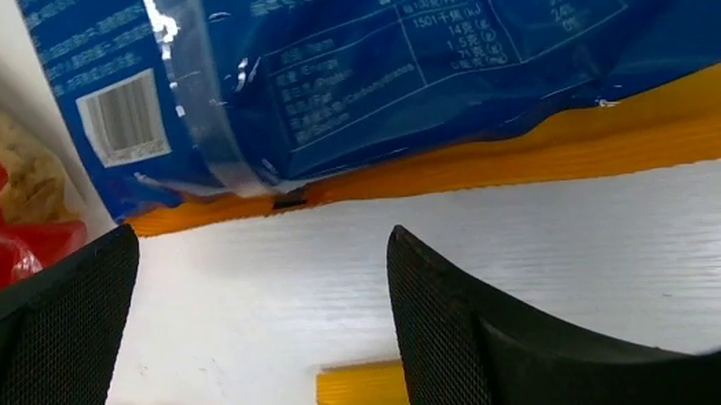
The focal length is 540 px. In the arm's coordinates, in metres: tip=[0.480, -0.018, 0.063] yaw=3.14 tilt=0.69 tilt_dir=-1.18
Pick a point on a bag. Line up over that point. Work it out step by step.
Bag: at (275, 24)
Going straight down, the gripper lands at: (266, 225)
Error right in the image ≈ 0.010 m
Error up in the image ≈ 0.055 m
Image right, in the arm's axes = (cos(yaw), sin(yaw)) = (cos(3.14), sin(3.14)) = (-1.000, 0.002)
Image up, in the arm's axes = (-sin(yaw), cos(yaw)) = (-0.002, -1.000)
Move = error right × image right + error up × image up = 0.010 × (-1.000, 0.002) + 0.055 × (-0.002, -1.000) = (-0.010, -0.055) m
Target = tip + move = (0.480, -0.018) + (-0.010, -0.055) = (0.470, -0.073) m
Length of the move = √((-0.010)² + (-0.055)²) = 0.056 m
Lined up to begin with (within 0.02 m)? 0.056 ≥ 0.02, so no
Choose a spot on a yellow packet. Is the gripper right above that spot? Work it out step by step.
Yellow packet: at (361, 401)
Going straight down, the gripper lands at: (266, 225)
Error right in the image ≈ 0.025 m
Error up in the image ≈ -0.078 m
Image right, in the arm's axes = (cos(yaw), sin(yaw)) = (cos(3.14), sin(3.14)) = (-1.000, 0.002)
Image up, in the arm's axes = (-sin(yaw), cos(yaw)) = (-0.002, -1.000)
Move = error right × image right + error up × image up = 0.025 × (-1.000, 0.002) + (-0.078) × (-0.002, -1.000) = (-0.025, 0.078) m
Target = tip + move = (0.480, -0.018) + (-0.025, 0.078) = (0.455, 0.060) m
Length of the move = √((-0.025)² + 0.078²) = 0.082 m
Lined up (within 0.02 m)? 0.082 ≥ 0.02, so no
